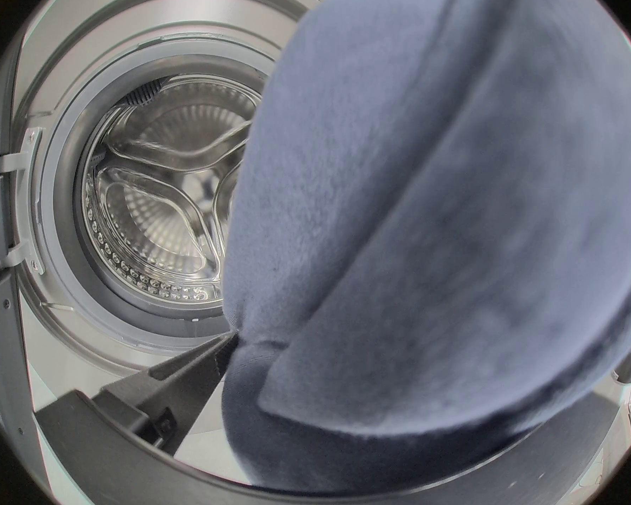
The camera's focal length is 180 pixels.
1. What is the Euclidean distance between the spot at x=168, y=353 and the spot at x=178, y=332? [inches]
Around 1.1 inches.
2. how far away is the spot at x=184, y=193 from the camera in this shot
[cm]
Looks like 34.5 centimetres.
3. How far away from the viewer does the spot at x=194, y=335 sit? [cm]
The camera is 19.2 centimetres from the spot at x=194, y=335.
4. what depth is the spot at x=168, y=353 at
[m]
About 0.167 metres.
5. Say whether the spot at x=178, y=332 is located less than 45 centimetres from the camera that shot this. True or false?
true
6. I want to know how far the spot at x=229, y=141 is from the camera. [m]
The spot at x=229, y=141 sits about 0.350 metres away.
